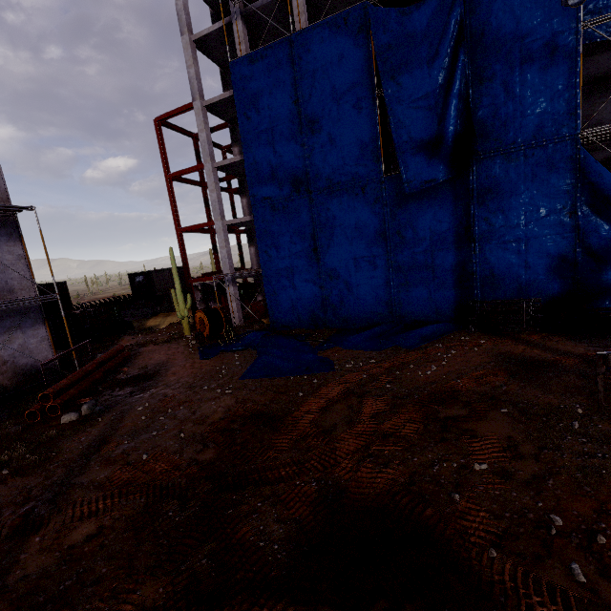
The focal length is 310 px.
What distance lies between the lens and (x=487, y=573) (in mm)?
4270

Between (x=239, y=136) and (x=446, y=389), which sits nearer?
(x=446, y=389)

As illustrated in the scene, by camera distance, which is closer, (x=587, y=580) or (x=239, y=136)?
(x=587, y=580)

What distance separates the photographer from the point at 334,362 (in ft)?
42.7

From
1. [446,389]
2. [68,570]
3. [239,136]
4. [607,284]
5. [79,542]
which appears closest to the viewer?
[68,570]

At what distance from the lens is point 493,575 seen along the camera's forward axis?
13.9 feet

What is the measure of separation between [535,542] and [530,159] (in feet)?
48.6

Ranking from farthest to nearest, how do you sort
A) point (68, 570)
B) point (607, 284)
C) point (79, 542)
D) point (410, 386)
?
point (607, 284) → point (410, 386) → point (79, 542) → point (68, 570)

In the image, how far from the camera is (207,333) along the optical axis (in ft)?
61.6

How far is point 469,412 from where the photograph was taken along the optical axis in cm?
807

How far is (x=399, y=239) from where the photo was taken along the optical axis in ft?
52.9

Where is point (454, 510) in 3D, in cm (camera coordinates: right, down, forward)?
(260, 357, 532)

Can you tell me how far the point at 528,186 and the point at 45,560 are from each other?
19.5 metres

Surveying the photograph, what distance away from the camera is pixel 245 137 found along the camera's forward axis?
59.5 feet

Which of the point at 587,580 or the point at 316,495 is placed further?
the point at 316,495

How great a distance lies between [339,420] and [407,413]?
188cm

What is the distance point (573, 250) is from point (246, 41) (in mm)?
21635

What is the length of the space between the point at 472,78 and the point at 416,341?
1198cm

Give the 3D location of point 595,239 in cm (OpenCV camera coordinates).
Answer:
(1241, -284, 1309)

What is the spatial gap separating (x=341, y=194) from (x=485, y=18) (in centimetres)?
917

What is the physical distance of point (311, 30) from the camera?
51.3ft

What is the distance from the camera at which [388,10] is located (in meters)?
14.2

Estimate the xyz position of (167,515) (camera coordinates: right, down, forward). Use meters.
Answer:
(-2.79, 4.24, 6.18)
